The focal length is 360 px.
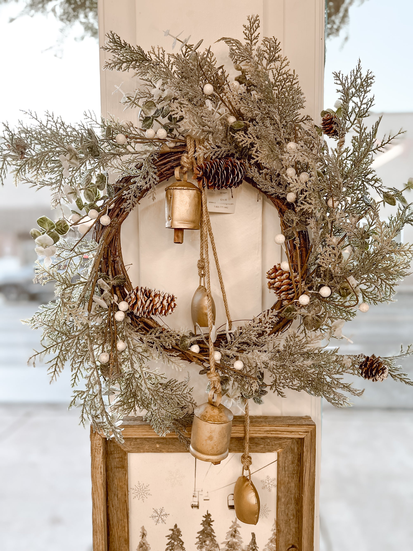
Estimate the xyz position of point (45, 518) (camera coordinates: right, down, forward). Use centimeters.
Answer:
(-59, 90, 133)

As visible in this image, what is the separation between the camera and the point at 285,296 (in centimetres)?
75

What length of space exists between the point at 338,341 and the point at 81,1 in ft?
3.99

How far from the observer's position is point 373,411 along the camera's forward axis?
123 centimetres

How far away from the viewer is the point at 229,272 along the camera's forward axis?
865mm

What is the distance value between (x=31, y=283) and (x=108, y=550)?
849mm

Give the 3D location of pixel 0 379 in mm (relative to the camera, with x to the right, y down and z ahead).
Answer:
(-779, 393, 1366)

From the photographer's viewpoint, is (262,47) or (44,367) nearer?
(262,47)

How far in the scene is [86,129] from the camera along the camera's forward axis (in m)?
0.71

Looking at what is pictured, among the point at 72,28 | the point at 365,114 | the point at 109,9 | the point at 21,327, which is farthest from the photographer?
the point at 21,327

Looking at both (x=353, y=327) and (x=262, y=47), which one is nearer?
(x=262, y=47)

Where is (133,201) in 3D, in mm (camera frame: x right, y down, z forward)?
(-147, -149, 726)

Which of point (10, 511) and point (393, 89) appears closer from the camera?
point (393, 89)

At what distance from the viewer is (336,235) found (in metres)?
0.76

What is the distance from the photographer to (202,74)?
28.2 inches

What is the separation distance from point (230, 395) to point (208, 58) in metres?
0.75

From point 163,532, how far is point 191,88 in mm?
1015

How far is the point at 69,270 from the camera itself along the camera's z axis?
0.83m

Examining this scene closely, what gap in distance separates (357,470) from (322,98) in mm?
1220

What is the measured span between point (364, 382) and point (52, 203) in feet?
3.39

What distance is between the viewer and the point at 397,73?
1.04 meters

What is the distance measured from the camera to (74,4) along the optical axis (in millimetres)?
1025

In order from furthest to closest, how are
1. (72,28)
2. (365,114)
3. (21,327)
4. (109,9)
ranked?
(21,327)
(72,28)
(109,9)
(365,114)
